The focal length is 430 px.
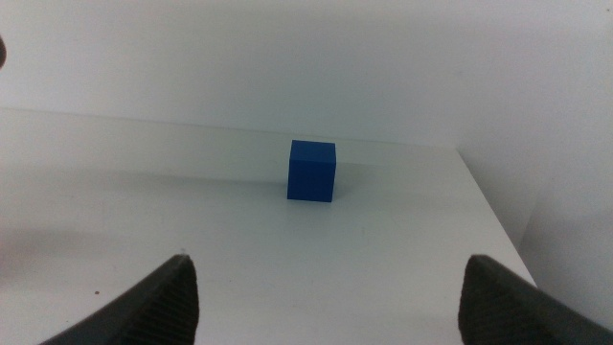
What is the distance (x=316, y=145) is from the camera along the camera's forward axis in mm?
503

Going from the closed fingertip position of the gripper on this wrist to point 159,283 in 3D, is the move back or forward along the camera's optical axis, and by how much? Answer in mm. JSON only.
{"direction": "back", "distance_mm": 22}

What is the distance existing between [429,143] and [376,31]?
18.5 cm

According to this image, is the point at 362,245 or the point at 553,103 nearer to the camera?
the point at 362,245

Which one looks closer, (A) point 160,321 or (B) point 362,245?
(A) point 160,321

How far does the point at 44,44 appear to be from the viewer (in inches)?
23.50

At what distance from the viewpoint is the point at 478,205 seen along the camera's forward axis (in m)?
0.517

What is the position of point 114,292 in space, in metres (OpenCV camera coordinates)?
(-0.147, 0.094, 0.345)

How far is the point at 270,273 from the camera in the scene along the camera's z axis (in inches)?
14.99

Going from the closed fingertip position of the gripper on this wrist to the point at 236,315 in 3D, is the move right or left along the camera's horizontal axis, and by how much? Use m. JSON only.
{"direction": "left", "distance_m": 0.057}

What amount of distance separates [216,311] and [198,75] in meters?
0.376

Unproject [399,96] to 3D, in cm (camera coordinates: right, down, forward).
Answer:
(14.2, -11.1, 61.5)

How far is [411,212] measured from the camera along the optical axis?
0.490 meters

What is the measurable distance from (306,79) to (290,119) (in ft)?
0.211

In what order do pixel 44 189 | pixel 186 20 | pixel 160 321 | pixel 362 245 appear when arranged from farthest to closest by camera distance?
1. pixel 186 20
2. pixel 44 189
3. pixel 362 245
4. pixel 160 321

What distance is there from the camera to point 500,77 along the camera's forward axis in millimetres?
597

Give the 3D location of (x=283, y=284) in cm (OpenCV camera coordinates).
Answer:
(-1.5, 9.3, 37.0)

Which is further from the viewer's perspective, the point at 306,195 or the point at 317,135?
the point at 317,135

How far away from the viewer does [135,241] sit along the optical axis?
0.403 meters

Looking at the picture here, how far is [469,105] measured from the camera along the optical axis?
618 millimetres

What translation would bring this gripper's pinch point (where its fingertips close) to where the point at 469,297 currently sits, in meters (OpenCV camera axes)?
(0.037, 0.000, -0.006)

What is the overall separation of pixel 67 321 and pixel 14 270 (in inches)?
3.22

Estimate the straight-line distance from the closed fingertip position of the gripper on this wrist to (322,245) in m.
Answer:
0.306

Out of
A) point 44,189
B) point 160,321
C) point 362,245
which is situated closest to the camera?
point 160,321

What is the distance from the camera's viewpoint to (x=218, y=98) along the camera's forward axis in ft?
2.052

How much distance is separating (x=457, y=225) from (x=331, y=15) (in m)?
0.308

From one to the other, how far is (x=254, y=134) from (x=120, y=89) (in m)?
0.201
